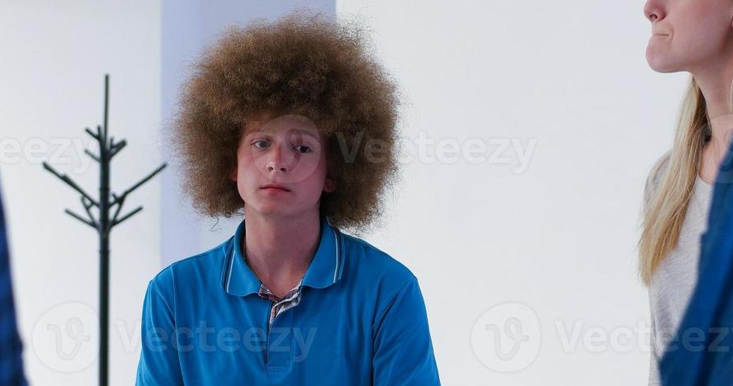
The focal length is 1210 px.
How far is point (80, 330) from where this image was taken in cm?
621

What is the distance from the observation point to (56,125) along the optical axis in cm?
622

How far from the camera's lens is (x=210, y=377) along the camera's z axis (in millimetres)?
2173

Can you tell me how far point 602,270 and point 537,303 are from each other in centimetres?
21

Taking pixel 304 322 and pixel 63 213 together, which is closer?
pixel 304 322

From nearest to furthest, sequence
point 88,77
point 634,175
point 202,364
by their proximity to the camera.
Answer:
point 202,364 < point 634,175 < point 88,77

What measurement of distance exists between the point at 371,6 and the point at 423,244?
76cm

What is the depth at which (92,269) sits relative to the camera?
6.21 meters

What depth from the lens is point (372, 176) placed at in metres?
2.61

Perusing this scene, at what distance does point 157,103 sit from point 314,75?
3728mm

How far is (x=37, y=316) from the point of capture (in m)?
6.24

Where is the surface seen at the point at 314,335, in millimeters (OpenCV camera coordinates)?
(-94, 258, 2196)

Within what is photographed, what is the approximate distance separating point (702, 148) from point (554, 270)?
1482 mm

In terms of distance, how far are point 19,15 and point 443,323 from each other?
138 inches

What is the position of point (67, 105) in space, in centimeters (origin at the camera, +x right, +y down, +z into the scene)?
(-156, -46, 622)

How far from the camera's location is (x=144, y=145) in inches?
241

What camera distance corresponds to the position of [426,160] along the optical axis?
3.72m

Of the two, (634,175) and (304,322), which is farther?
(634,175)

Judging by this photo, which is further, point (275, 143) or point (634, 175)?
point (634, 175)

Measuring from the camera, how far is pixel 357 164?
2568mm

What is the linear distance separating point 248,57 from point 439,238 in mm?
1316

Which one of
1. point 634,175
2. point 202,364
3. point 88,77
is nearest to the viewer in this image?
point 202,364

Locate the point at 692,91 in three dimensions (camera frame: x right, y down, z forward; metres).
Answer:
(0.58, -0.18, 2.22)
